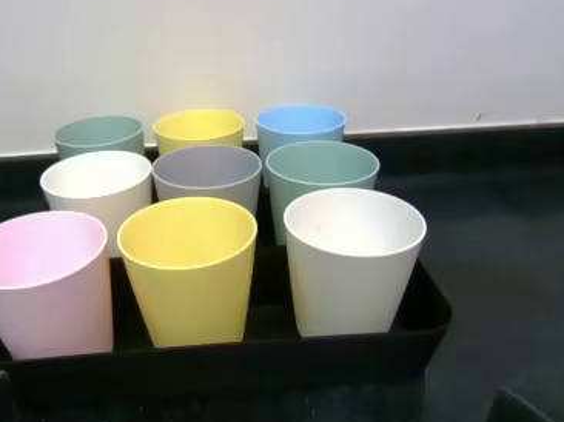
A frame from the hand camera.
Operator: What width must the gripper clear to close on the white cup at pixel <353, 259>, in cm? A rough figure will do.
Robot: Roughly 6 centimetres
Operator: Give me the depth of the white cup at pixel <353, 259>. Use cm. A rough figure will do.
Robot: Roughly 24 centimetres
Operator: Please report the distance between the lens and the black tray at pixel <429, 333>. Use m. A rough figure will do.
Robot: Roughly 0.26 metres
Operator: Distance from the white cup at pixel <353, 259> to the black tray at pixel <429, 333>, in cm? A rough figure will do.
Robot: Roughly 6 centimetres
